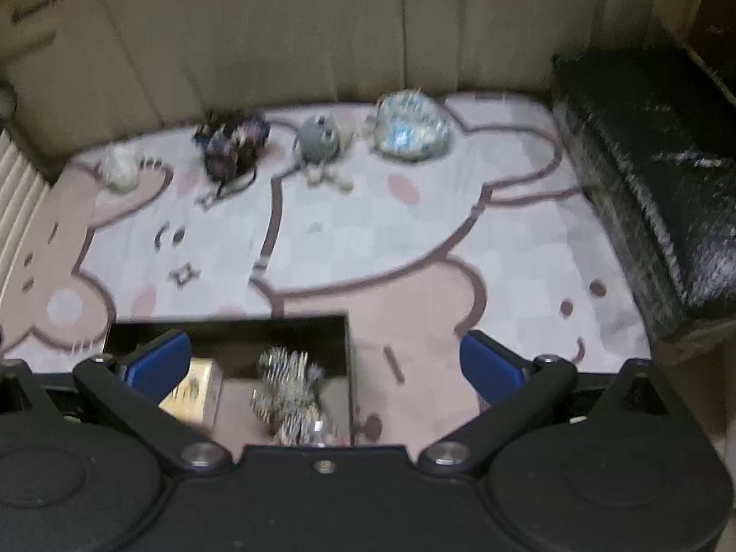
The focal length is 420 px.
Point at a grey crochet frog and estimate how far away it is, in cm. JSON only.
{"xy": [321, 141], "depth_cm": 44.2}
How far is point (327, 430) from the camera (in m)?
0.263
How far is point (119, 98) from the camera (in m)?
0.511
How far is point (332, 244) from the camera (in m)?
0.401
